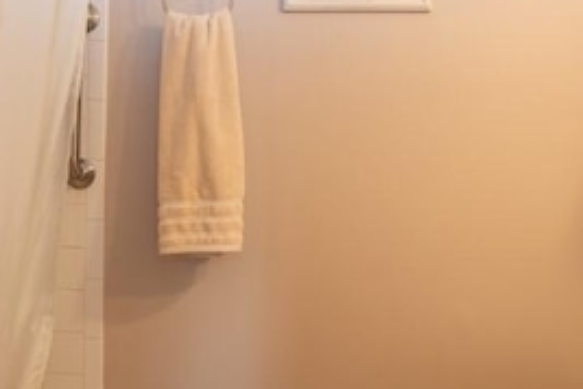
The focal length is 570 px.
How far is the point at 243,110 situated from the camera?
151 centimetres

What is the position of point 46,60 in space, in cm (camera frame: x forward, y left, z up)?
(113, 50, 28)

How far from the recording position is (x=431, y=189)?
153 centimetres

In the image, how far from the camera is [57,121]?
3.99 ft

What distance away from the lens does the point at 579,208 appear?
153 cm

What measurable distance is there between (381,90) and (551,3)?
50 centimetres

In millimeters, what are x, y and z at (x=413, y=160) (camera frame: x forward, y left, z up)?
(1522, -321, 100)

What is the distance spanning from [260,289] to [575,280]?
0.82 m

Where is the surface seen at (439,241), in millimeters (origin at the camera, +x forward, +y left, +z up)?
(1554, -389, -109)

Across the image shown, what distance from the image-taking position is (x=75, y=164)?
4.81ft

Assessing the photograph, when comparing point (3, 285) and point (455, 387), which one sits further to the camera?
point (455, 387)

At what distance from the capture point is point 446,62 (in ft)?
4.84

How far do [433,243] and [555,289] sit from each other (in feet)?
1.09

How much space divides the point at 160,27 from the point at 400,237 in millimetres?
846

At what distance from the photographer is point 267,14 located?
1.46 meters

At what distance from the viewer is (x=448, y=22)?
1.46 m

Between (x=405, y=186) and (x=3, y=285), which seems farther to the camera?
(x=405, y=186)

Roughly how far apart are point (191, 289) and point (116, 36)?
27.7 inches

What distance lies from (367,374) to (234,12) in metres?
1.02

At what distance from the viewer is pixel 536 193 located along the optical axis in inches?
60.0

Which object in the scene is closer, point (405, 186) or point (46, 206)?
point (46, 206)
